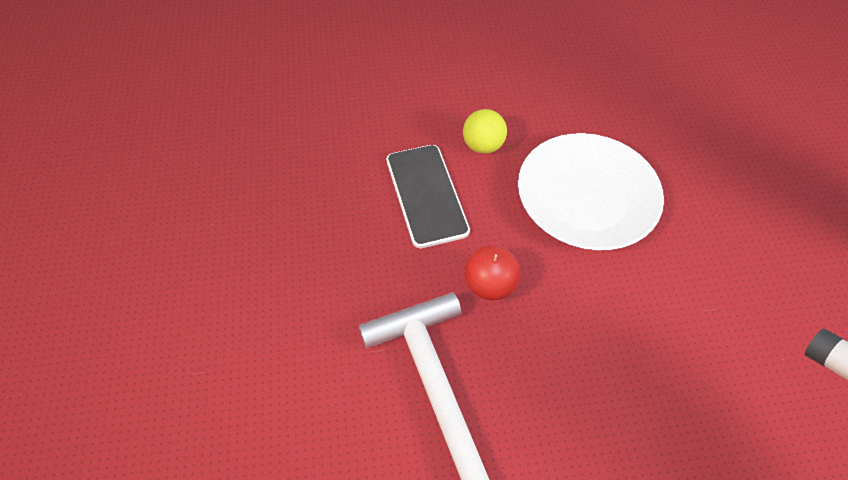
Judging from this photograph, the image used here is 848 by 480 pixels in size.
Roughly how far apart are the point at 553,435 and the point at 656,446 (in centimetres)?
10.3

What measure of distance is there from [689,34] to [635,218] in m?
0.38

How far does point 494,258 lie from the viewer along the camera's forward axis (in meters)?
0.65

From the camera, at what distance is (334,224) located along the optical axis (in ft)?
2.46

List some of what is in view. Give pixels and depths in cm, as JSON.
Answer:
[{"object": "hammer", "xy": [431, 373], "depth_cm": 62.4}, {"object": "phone", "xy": [427, 196], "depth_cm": 76.1}]

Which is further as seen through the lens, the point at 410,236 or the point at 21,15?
the point at 21,15

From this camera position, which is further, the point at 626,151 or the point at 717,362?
the point at 626,151

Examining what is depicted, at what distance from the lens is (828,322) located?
68.3 cm

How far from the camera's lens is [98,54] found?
0.91 meters

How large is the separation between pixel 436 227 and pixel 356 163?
14.8 centimetres

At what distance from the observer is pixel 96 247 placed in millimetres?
730

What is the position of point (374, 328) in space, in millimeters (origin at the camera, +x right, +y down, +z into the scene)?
(-53, 94, 648)

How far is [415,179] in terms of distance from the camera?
0.78 meters

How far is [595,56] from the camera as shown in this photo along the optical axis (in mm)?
907

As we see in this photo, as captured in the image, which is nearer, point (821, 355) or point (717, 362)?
point (821, 355)

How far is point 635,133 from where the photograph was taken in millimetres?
828

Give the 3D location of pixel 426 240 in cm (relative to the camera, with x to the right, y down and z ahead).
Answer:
(0.3, 0.1, 72.7)

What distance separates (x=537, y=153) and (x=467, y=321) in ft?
0.80
